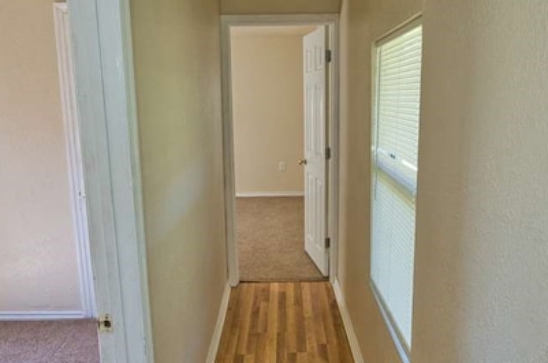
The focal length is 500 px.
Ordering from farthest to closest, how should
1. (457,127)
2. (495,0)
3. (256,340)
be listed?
(256,340)
(457,127)
(495,0)

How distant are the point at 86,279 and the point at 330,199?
6.05 ft

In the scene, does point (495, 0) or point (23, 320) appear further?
point (23, 320)

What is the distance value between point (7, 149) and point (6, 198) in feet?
1.06

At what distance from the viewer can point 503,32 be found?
902 mm

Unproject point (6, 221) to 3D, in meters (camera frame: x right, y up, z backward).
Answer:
(-1.77, -0.27, -3.38)

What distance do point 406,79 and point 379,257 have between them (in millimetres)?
838

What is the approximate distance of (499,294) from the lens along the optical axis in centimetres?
90

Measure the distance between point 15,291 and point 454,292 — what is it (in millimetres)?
3223

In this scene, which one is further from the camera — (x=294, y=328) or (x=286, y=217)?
(x=286, y=217)

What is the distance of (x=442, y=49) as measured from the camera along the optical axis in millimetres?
1250

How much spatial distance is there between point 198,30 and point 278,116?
4.52 meters

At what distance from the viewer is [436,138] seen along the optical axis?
1300mm

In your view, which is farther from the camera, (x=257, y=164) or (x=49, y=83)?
(x=257, y=164)

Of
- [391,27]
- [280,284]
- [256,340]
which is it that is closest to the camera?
[391,27]

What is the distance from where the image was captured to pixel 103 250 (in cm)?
137

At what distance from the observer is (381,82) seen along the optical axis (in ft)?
7.46

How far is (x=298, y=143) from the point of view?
7229mm

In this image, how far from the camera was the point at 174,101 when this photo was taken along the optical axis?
1.99 meters

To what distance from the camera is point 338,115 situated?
3.71 meters

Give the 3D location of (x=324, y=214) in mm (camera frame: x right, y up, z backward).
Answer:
(410, -274, -4012)

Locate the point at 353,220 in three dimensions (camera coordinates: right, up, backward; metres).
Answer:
(0.49, -0.24, -3.02)

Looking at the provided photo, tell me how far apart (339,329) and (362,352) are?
24.5 inches
